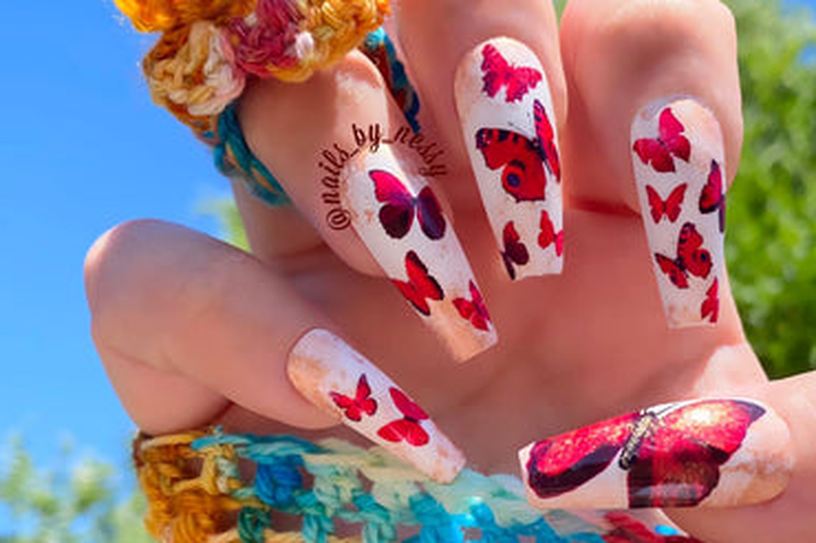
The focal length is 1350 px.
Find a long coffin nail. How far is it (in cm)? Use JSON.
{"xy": [664, 460], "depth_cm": 15.4}
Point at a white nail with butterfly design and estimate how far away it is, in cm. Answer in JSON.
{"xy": [512, 153], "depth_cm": 16.6}
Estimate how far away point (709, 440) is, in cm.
15.3
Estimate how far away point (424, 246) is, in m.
0.169
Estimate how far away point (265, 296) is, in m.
0.171
